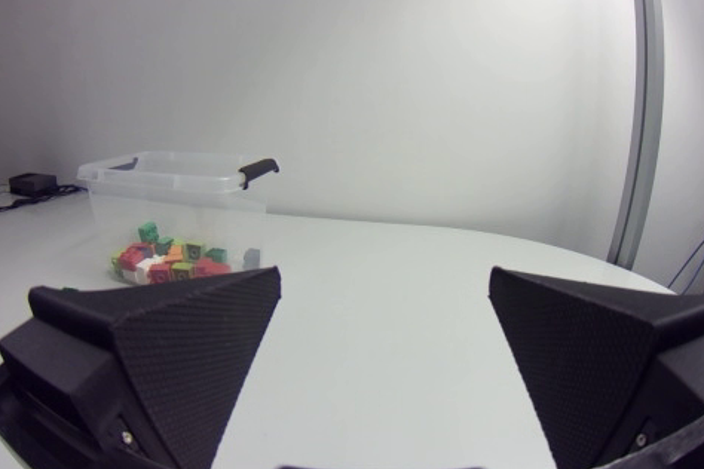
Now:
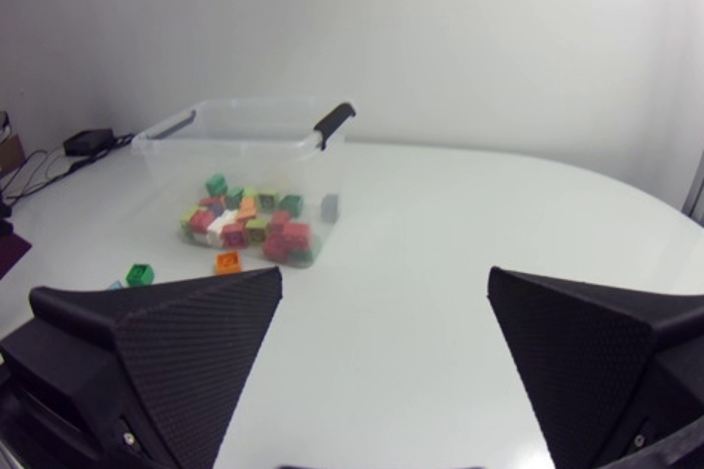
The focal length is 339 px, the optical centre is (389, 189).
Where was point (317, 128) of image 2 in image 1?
[241, 170]
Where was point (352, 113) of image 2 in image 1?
[276, 169]
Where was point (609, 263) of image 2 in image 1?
hidden
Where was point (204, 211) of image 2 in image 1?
[134, 250]
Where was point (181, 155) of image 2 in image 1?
[121, 184]
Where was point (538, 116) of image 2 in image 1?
[455, 186]
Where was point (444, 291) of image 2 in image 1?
[358, 332]
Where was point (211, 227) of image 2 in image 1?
[140, 265]
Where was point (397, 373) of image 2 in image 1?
[309, 400]
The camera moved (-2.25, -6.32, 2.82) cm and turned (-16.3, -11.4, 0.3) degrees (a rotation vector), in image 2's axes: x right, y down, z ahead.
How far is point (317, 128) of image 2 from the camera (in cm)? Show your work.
Match in image 1: (241, 170)
Lens distortion: too large to triangulate
Estimated depth ≈ 34.1 cm
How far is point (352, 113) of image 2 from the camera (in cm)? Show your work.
Match in image 1: (276, 169)
Lens distortion: small
With the camera's turn undone = (276, 169) rotated by (16.3, 11.4, -0.3) degrees = (343, 71)
Disparity in y = 71 - 113 = -42 px
Pixels from centre = 71 - 189 = -118 px
Depth = (focal length * move down - pixels from centre * move ahead) / disparity = (339 * (-6.32) - (-118) * 2.82) / (-42) = (-2142.48 - (-332.76)) / (-42) = -1809.72 / (-42) = 43.1 cm
